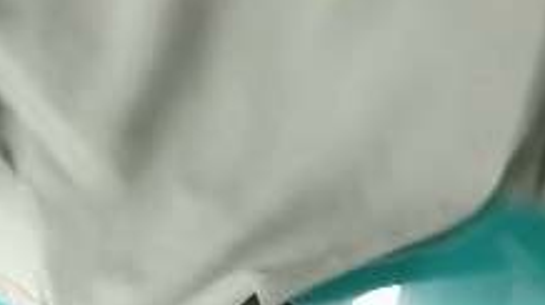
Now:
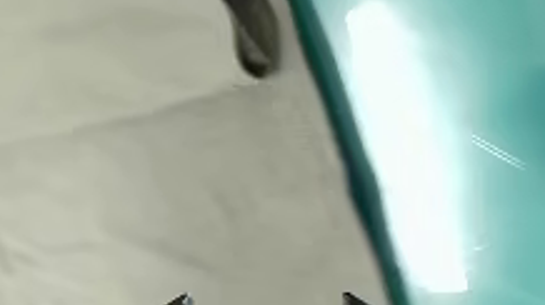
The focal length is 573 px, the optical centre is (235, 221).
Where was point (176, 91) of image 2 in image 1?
out of view
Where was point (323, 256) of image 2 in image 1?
out of view
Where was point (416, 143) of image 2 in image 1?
out of view
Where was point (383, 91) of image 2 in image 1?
out of view
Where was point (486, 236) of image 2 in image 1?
out of view
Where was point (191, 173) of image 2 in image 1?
out of view
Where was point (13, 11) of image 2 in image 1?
out of view
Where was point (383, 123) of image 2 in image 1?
out of view
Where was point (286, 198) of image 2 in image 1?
out of view
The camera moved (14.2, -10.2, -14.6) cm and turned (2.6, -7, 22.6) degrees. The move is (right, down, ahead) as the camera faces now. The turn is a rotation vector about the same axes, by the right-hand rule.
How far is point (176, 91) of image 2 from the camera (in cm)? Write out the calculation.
In image 1: out of view, so can't triangulate
Depth ≈ 31.5 cm
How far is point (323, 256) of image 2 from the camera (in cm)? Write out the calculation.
In image 1: out of view, so can't triangulate
Depth ≈ 30.0 cm
